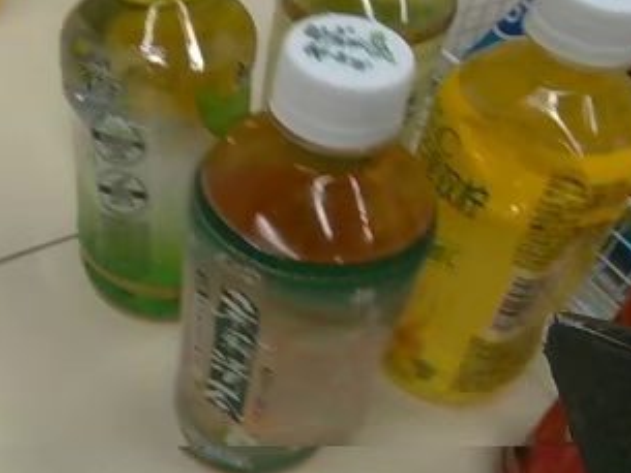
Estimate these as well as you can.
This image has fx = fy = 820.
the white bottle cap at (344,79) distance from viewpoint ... 17.3 cm
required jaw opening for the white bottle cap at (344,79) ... 2.9 cm
